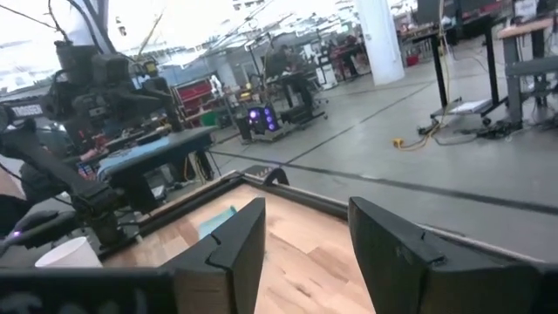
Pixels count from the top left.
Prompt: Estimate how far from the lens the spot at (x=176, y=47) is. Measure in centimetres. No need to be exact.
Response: 504 centimetres

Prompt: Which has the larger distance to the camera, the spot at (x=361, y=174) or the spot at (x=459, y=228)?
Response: the spot at (x=361, y=174)

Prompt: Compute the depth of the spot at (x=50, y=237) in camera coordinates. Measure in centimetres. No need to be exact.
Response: 91 centimetres

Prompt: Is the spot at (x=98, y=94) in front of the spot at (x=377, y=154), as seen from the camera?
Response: yes

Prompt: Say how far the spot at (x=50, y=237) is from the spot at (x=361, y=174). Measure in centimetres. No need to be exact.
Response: 234 centimetres

